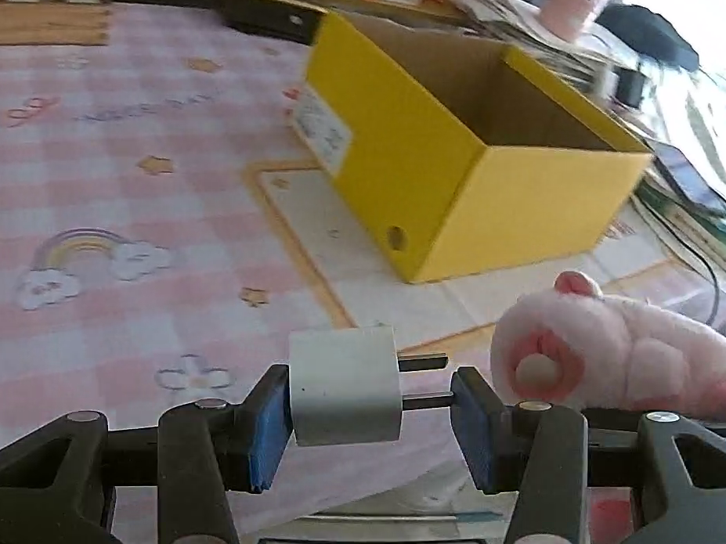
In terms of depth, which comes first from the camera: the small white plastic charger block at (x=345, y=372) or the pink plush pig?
The small white plastic charger block sits closer.
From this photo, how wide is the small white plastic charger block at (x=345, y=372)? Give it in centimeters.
2.4 cm or so.
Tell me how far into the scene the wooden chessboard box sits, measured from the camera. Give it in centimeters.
The camera is 45.1 cm from the wooden chessboard box.
